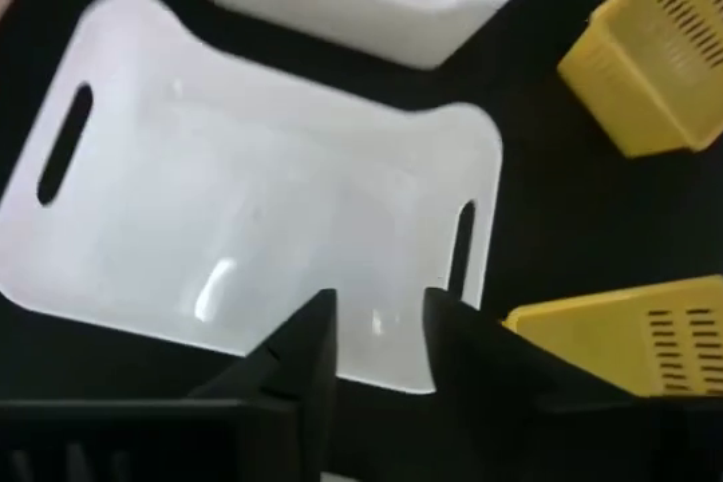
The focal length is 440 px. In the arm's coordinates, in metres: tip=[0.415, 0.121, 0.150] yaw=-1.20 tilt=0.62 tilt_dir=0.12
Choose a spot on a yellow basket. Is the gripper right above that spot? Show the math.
Yellow basket: pixel (671, 62)
Where the gripper would land: (320, 332)
Gap right in the picture ≈ 0.283 m
Gap up in the picture ≈ 0.216 m
Picture right, in the arm's axes = (cos(yaw), sin(yaw)) = (cos(-1.20), sin(-1.20)) = (0.362, -0.932)
Picture up, in the arm's axes = (-sin(yaw), cos(yaw)) = (0.932, 0.362)
Move = gap right * picture right + gap up * picture up = 0.283 * (0.362, -0.932) + 0.216 * (0.932, 0.362) = (0.304, -0.186) m
Goal = tip + move = (0.415, 0.121) + (0.304, -0.186) = (0.719, -0.065) m
Distance to move = sqrt(0.304^2 + (-0.186)^2) = 0.356 m
Lined up (within 0.02 m)? 0.356 >= 0.02, so no
